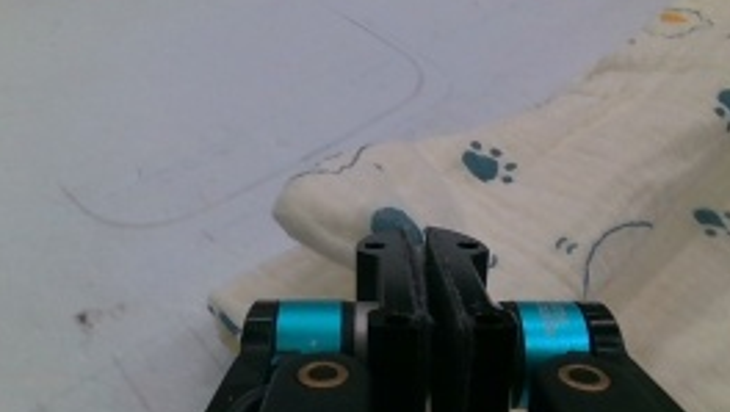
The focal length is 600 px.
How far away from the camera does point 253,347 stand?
0.268 ft

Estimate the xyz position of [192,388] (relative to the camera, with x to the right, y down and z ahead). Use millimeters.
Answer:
(-43, 45, 145)

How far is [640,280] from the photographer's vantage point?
0.177 m

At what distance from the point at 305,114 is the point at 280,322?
15.3cm

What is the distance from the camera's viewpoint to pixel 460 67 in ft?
0.840

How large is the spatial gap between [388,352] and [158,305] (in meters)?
0.103

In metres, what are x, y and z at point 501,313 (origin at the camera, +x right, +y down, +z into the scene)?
(0.018, 0.015, 0.080)

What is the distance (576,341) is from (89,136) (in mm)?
187

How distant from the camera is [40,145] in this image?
20.8cm

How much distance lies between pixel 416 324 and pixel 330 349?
13mm

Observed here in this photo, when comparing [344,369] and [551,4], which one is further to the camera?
[551,4]

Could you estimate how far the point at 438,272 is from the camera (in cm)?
9.2

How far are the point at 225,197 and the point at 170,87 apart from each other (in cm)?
6.8

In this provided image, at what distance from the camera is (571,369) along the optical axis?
0.072 meters

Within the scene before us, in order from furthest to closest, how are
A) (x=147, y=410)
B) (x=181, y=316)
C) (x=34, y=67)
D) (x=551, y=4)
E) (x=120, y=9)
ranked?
(x=551, y=4), (x=120, y=9), (x=34, y=67), (x=181, y=316), (x=147, y=410)

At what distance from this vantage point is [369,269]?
9.8 cm

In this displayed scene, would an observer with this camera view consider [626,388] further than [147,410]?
No

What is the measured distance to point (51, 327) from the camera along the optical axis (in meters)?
0.155

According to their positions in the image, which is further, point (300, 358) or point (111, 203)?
point (111, 203)

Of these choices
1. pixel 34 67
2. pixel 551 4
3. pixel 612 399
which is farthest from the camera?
pixel 551 4

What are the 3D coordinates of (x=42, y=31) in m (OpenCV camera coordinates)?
(-0.138, -0.074, 0.261)

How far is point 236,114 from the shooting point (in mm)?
225

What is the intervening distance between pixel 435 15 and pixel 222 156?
0.135 m
